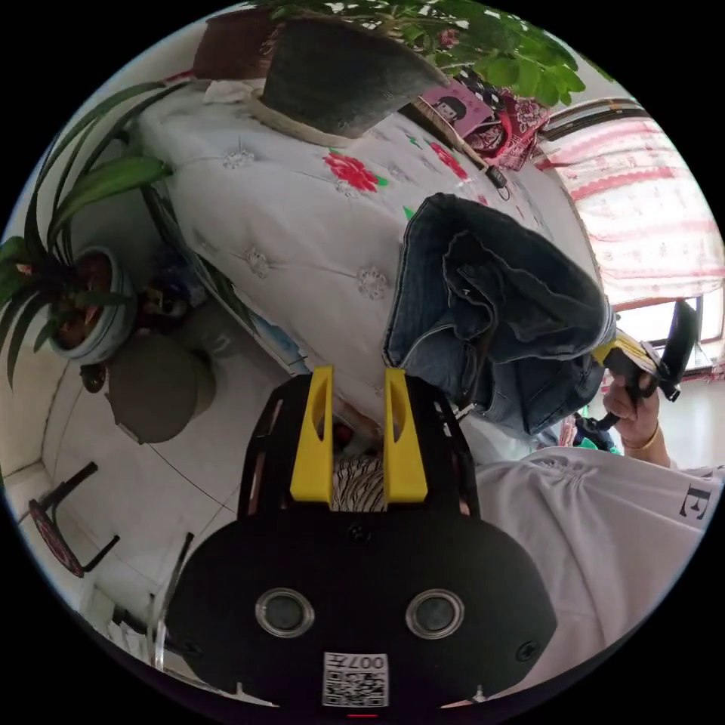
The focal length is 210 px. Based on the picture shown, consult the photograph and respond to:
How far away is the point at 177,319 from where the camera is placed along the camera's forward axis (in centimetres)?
73.6

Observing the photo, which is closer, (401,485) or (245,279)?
(401,485)

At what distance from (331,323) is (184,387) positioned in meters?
0.64

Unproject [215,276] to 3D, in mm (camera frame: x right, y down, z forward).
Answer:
(-415, -250, 471)

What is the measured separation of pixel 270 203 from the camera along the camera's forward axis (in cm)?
18.9

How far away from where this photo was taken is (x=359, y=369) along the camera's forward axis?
0.29 m

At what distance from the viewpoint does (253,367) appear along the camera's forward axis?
1.08 meters

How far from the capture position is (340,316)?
0.792 feet

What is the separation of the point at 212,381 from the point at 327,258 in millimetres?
953

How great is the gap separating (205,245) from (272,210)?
0.17 meters

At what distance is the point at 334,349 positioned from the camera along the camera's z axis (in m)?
0.28

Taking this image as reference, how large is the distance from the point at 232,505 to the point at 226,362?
0.81 metres

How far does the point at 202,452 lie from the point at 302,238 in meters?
1.22

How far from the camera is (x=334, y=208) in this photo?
0.735 ft

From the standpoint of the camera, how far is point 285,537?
44 mm

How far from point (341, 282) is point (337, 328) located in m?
0.06

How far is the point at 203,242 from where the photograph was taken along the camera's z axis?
0.806 ft

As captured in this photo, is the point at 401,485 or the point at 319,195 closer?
the point at 401,485

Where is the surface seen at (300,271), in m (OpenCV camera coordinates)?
(-0.073, -0.107, 0.218)

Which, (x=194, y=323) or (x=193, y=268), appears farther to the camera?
(x=194, y=323)

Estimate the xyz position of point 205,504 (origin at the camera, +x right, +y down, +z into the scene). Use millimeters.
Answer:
(-889, 759, 833)

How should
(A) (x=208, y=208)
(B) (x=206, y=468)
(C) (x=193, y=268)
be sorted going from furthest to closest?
(B) (x=206, y=468) > (C) (x=193, y=268) > (A) (x=208, y=208)

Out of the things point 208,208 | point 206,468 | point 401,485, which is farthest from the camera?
point 206,468
